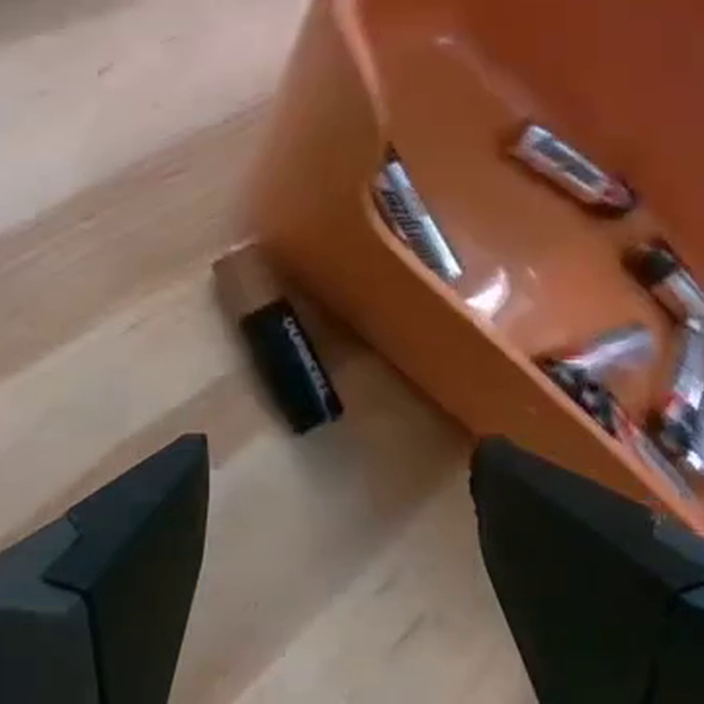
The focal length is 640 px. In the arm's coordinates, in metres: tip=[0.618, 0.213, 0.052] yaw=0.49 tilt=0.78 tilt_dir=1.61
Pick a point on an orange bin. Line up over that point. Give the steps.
Orange bin: pixel (482, 235)
Where the gripper would land: (250, 500)
Error right in the picture ~ 0.076 m
Error up in the picture ~ 0.087 m
Picture right, in the arm's axes = (cos(yaw), sin(yaw)) = (cos(0.49), sin(0.49)) = (0.882, 0.471)
Picture up, in the arm's axes = (-sin(yaw), cos(yaw)) = (-0.471, 0.882)
Move = error right * picture right + error up * picture up = 0.076 * (0.882, 0.471) + 0.087 * (-0.471, 0.882) = (0.026, 0.113) m
Target = tip + move = (0.618, 0.213) + (0.026, 0.113) = (0.644, 0.326) m
Length of the move = sqrt(0.026**2 + 0.113**2) = 0.116 m
Lined up before the move (within 0.02 m)? 0.116 >= 0.02, so no
